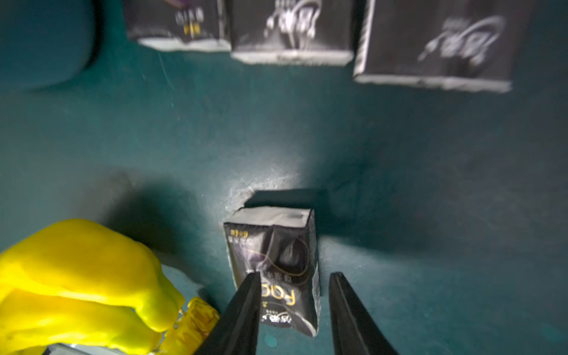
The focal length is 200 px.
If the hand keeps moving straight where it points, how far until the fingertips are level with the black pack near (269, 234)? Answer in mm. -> About 11 mm along the axis.
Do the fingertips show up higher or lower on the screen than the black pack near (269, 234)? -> In the frame, the fingertips appear lower than the black pack near (269, 234).
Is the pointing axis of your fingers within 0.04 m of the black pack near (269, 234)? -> yes
